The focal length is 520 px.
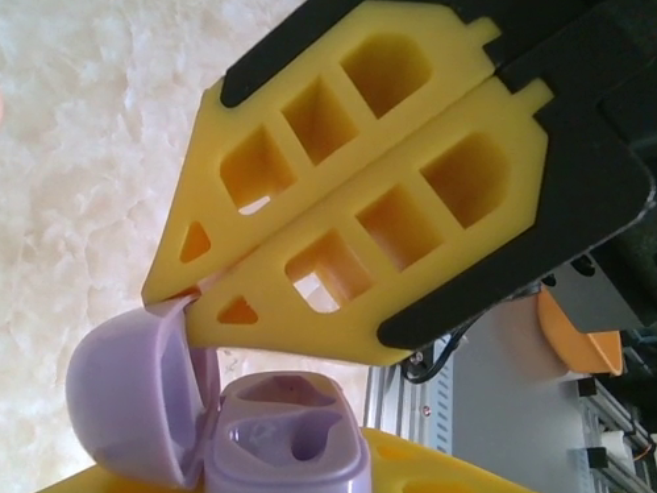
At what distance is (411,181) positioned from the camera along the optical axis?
0.073m

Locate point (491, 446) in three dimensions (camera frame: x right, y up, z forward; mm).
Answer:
(177, -218, 571)

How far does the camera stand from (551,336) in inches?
30.97

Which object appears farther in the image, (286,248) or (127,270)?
(127,270)

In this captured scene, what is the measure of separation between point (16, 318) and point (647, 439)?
41.16 inches

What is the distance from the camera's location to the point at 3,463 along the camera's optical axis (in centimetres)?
21.8

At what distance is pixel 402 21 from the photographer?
74mm

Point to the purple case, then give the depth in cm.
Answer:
(289, 471), 5.6 cm

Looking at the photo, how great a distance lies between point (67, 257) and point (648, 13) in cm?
27.6

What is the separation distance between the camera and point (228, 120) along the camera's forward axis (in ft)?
0.257

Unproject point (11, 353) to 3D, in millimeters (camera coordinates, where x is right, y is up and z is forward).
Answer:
(-153, -52, 235)

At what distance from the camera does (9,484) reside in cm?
21.7

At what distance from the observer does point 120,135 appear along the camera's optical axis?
327mm

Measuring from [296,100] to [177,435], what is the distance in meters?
0.050

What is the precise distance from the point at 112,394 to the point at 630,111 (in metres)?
0.073

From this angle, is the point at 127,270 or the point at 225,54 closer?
the point at 127,270

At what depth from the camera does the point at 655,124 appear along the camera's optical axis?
68 millimetres

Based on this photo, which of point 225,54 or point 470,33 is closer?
point 470,33
